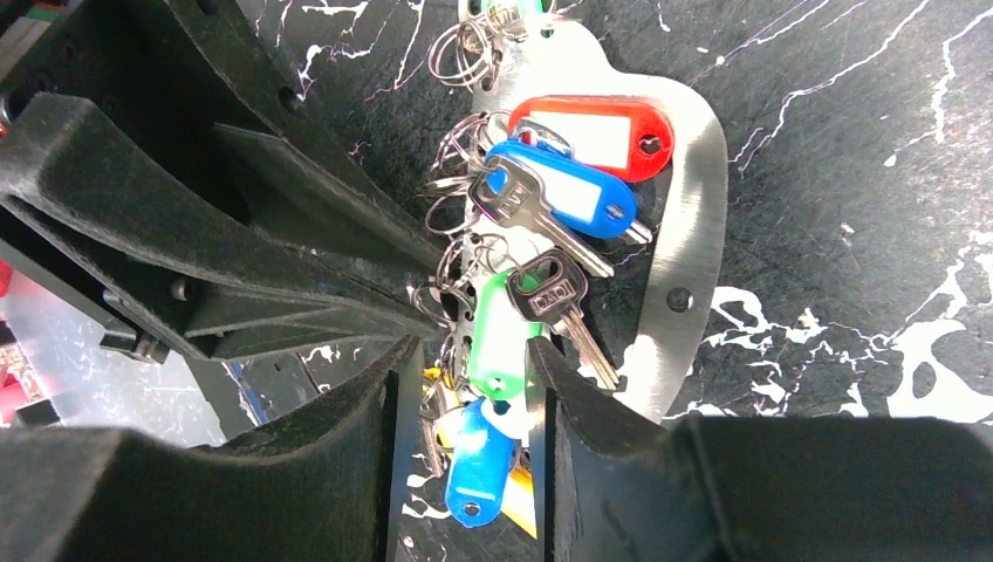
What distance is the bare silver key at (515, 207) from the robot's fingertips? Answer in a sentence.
The bare silver key at (515, 207) lies roughly 4.6 cm from the fingertips.
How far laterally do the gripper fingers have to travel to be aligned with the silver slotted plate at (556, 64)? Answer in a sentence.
The sideways correction needed to align the end effector with the silver slotted plate is 2.7 cm to the right.
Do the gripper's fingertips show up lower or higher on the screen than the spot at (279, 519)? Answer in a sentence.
In the camera image, the gripper's fingertips appear higher than the spot at (279, 519).
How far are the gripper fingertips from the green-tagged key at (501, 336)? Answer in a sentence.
The distance from the fingertips to the green-tagged key at (501, 336) is 2.4 cm.
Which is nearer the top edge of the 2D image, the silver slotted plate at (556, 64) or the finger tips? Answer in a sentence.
The silver slotted plate at (556, 64) is closer to the top edge than the finger tips.
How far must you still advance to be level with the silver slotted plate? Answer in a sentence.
The gripper's remaining advance to be level with the silver slotted plate is 6.7 cm.
